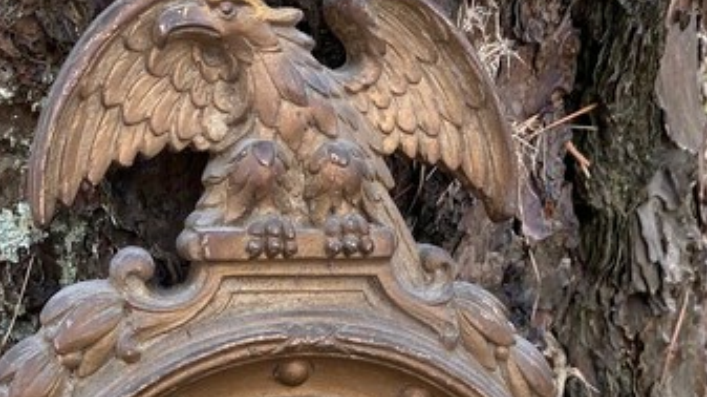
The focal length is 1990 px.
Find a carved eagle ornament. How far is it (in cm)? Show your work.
Pixel: (275, 106)
Opposite edges: (49, 97), (502, 118)
Size in the image = √((502 - 49)² + (118 - 97)²) = 453 px
True size ≈ 13.0 cm
Depth = focal length · true size / size in the image = 1990 · 13.0 / 453 = 57.1 cm
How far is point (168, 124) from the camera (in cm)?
56.8
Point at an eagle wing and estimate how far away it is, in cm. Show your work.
Pixel: (133, 95)
Opposite edges: (28, 185), (225, 38)
Size in the image = √((225 - 28)² + (185 - 38)²) = 246 px
True size ≈ 7.0 cm
Depth = focal length · true size / size in the image = 1990 · 7.0 / 246 = 56.6 cm
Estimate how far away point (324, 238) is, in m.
0.57
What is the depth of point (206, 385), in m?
0.57
